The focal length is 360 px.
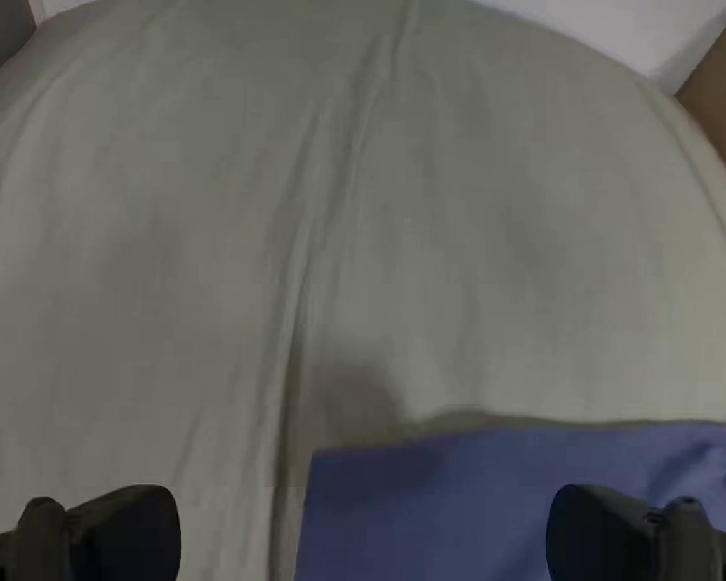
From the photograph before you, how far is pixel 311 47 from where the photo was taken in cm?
31.5

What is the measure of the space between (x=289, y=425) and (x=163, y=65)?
356 mm

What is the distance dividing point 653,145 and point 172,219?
565 millimetres

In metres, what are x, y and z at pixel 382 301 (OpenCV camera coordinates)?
(0.010, 0.005, 0.181)

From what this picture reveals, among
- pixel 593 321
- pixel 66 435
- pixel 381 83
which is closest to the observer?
pixel 66 435

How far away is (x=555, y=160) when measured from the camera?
0.277 metres

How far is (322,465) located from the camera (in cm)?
13.7

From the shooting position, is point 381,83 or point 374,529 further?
point 381,83

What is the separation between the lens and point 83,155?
0.687ft

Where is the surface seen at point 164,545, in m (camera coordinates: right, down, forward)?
(-0.051, 0.063, 0.066)

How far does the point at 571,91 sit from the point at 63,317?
563 millimetres

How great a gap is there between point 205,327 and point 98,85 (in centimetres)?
31.1

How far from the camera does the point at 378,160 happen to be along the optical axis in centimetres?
23.4

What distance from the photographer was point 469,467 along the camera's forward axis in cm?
14.4

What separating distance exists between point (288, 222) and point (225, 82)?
177 millimetres

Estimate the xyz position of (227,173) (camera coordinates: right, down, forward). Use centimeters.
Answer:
(-8.5, -7.5, 21.1)

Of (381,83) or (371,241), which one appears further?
(381,83)

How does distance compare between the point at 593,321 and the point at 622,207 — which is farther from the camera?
the point at 622,207

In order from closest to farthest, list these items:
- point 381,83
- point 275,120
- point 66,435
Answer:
1. point 66,435
2. point 275,120
3. point 381,83

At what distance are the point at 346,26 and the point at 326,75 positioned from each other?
14.2cm

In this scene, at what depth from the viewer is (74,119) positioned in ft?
0.759

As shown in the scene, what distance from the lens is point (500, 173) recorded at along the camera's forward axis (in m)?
0.251

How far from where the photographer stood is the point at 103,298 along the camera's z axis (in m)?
0.159
